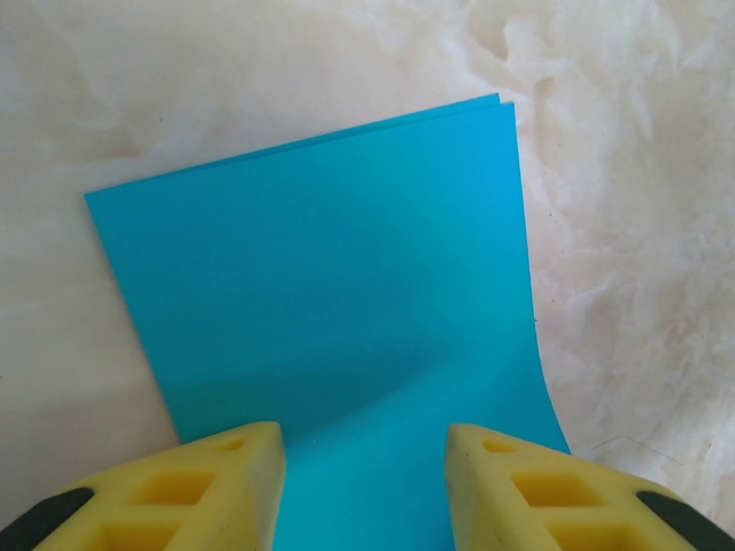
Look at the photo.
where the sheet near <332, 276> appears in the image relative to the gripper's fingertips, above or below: above
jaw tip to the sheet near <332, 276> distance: 4 centimetres
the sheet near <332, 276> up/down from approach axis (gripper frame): up by 3 centimetres
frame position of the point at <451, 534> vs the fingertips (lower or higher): lower
